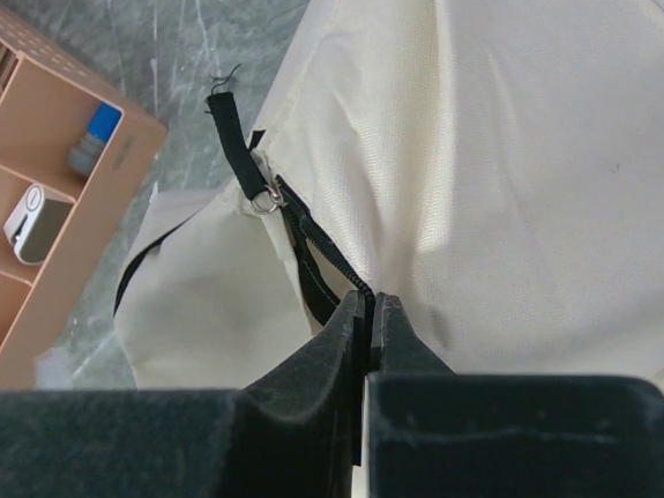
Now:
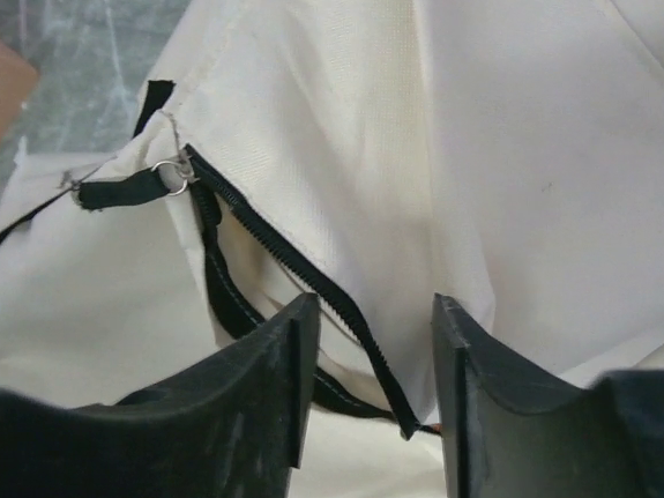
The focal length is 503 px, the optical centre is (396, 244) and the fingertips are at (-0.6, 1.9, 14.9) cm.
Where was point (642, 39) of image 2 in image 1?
out of view
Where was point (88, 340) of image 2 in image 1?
[208, 342]
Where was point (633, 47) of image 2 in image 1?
out of view
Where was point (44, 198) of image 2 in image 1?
[170, 226]
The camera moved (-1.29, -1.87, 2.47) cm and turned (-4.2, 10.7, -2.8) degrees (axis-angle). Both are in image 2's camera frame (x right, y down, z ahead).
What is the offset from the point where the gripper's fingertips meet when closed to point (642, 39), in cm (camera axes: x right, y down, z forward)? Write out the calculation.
Match in image 1: out of view, so can't triangulate
Depth ≈ 20.9 cm
Right of the camera ≈ 10.4 cm
Down from the camera ≈ -8.6 cm
Offset = (right, down, depth) − fingertips = (10.4, -8.6, 20.9) − (-0.6, 1.9, 14.9) = (11.0, -10.5, 6.0) cm
Between the fingers? no
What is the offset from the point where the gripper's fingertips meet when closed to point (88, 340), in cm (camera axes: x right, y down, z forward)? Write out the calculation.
Match in image 1: (208, 342)
Lens distortion: small
Without the rotation = (208, 342) rotated by (4.2, -10.7, 2.8) degrees = (90, 299)
Shift in y = 299 − 340 = -41 px
Pixels from centre = 299 − 244 = 55 px
Depth = (focal length × move down − pixels from centre × move ahead) ÷ shift = (503 × (-1.87) − 55 × 2.47) ÷ (-41) = (-940.61 − 135.85) ÷ (-41) = -1076.46 ÷ (-41) = 26.3 cm
Right of the camera ≈ -16.3 cm
Down from the camera ≈ 5.0 cm
Offset = (right, down, depth) − fingertips = (-16.3, 5.0, 26.3) − (-0.6, 1.9, 14.9) = (-15.7, 3.1, 11.4) cm
Between the fingers? no
